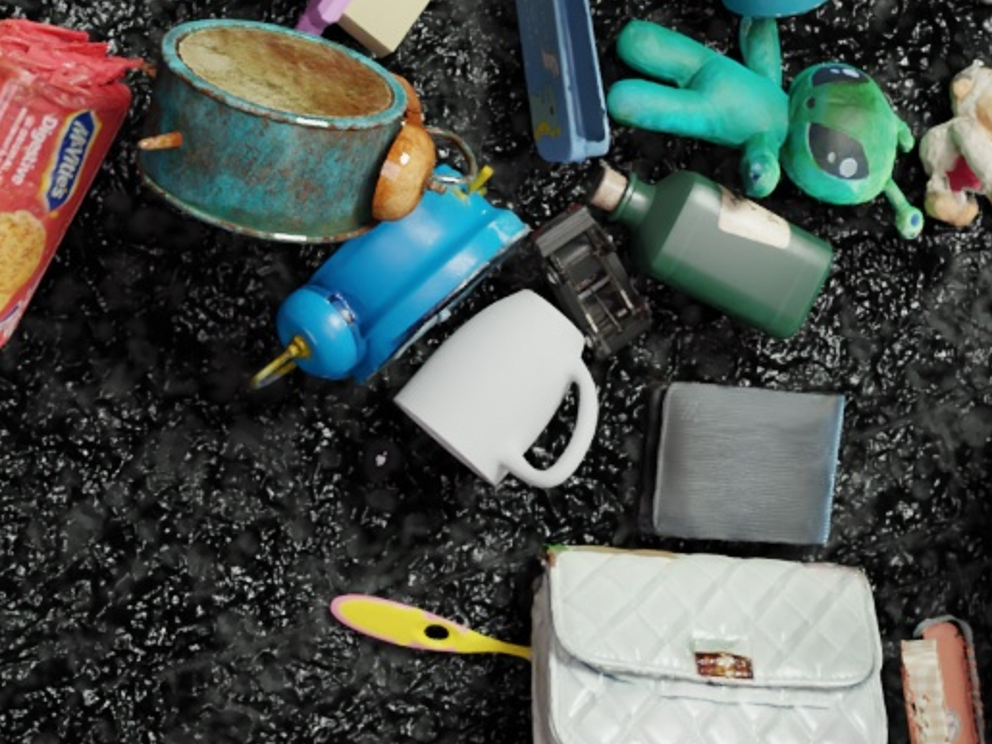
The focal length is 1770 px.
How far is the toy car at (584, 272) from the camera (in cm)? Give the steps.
Endpoints: (555, 217), (627, 345)
True size ≈ 8.0 cm
Size in the image = √((627 − 555)² + (345 − 217)²) = 147 px
Depth = focal length × true size ÷ size in the image = 1770 × 8.0 ÷ 147 = 96.3 cm
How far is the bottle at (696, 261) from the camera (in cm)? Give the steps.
Endpoints: (596, 186), (818, 297)
True size ≈ 13.6 cm
Size in the image = √((818 − 596)² + (297 − 186)²) = 248 px
Depth = focal length × true size ÷ size in the image = 1770 × 13.6 ÷ 248 = 97.1 cm
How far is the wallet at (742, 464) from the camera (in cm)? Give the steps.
Endpoints: (644, 464), (838, 464)
True size ≈ 11.0 cm
Size in the image = 838 − 644 = 194 px
Depth = focal length × true size ÷ size in the image = 1770 × 11.0 ÷ 194 = 100.4 cm
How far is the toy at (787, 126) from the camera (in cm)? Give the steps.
Endpoints: (616, 45), (924, 217)
True size ≈ 19.4 cm
Size in the image = √((924 − 616)² + (217 − 45)²) = 353 px
Depth = focal length × true size ÷ size in the image = 1770 × 19.4 ÷ 353 = 97.3 cm
